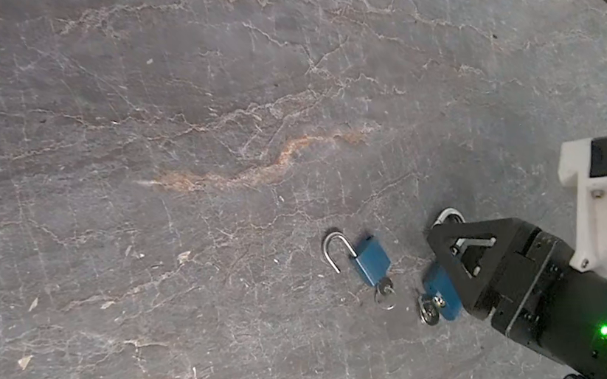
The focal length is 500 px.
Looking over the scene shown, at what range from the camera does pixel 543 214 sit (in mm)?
506

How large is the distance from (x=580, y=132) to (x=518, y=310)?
363mm

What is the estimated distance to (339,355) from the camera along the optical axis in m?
0.334

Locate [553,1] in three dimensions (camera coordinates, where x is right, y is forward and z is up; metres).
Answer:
(0.292, 0.578, 0.205)

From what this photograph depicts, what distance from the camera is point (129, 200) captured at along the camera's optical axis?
26.6cm

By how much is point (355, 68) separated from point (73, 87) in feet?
0.663

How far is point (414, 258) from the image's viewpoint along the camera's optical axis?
38.8 cm

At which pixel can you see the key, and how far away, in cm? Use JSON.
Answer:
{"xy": [431, 313], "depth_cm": 38.9}

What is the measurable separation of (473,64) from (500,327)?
10.01 inches

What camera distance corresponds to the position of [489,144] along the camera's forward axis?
46.5 centimetres

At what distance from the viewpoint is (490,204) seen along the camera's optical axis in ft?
1.494

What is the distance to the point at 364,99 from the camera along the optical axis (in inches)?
14.88

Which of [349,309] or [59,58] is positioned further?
[349,309]

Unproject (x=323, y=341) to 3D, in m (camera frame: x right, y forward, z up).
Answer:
(0.014, 0.328, -0.095)

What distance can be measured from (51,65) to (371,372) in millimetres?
269

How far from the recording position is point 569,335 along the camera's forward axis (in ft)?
0.950

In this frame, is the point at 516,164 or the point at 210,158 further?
the point at 516,164
